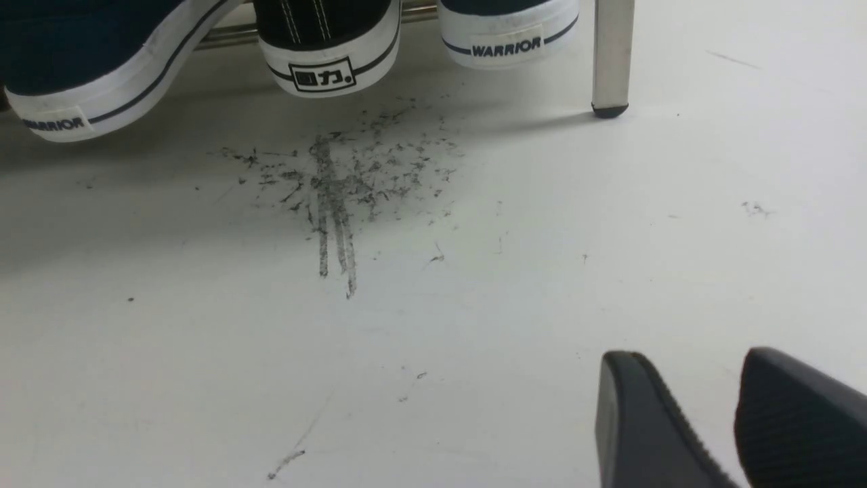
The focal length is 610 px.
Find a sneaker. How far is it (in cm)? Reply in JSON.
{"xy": [329, 41], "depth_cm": 28.7}
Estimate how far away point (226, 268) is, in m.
0.340
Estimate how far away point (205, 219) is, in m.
0.375
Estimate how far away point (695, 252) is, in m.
0.303
